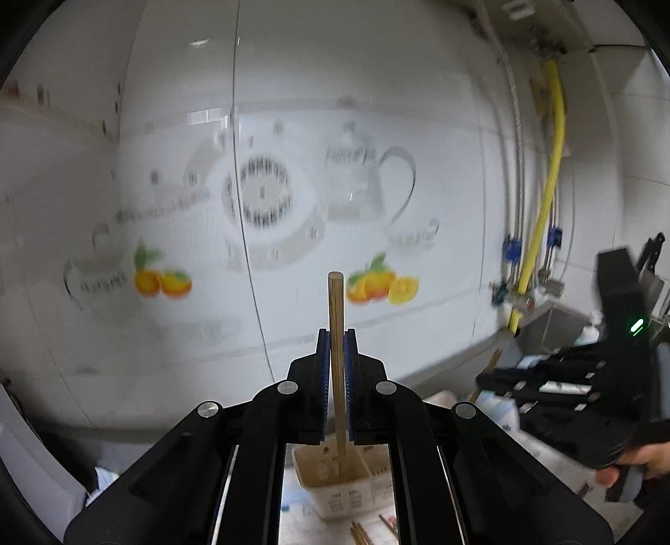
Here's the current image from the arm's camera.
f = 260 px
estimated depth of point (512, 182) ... 34 centimeters
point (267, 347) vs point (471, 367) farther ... Point (471, 367)
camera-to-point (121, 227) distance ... 18 centimeters
